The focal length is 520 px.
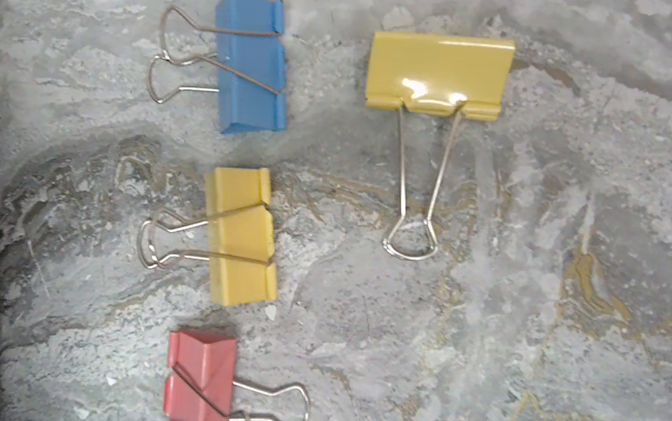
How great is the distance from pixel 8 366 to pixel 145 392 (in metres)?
0.065

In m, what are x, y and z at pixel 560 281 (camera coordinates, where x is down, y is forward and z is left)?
(0.026, 0.220, -0.084)

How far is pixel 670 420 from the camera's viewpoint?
0.717 feet

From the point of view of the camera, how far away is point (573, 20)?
0.743 ft

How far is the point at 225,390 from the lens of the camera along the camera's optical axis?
0.670 feet

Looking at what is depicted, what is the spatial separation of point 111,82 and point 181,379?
12.5 cm

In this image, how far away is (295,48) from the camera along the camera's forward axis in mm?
222

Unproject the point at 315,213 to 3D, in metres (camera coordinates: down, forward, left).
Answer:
(0.001, 0.219, 0.011)

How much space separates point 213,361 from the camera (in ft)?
0.645

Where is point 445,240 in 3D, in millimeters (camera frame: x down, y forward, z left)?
(12, 220, -41)

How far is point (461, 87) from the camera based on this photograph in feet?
0.691

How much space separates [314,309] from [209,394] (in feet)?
0.176

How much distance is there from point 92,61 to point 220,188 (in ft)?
0.287

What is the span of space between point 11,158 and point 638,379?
0.274m

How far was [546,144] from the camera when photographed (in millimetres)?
224

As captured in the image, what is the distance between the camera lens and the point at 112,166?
21.7 cm

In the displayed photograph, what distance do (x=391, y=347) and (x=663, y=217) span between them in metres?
0.112

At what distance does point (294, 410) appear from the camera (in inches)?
8.41
